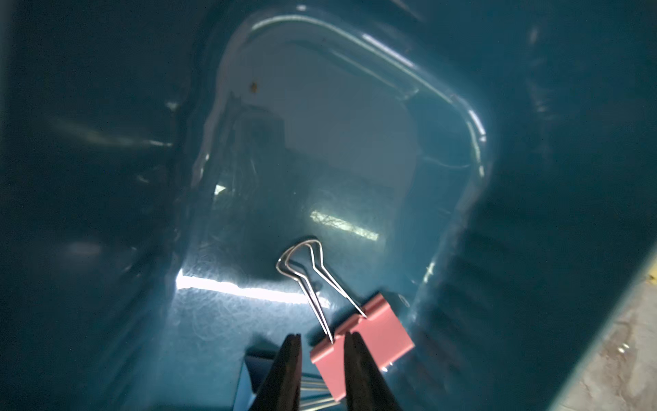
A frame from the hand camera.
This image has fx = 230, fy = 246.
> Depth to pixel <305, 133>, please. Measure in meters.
roughly 0.093 m
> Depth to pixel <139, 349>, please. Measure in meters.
roughly 0.099 m
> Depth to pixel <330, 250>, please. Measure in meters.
roughly 0.113 m
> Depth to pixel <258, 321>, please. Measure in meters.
roughly 0.114 m
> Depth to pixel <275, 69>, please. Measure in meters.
roughly 0.085 m
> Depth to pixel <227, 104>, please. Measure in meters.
roughly 0.086 m
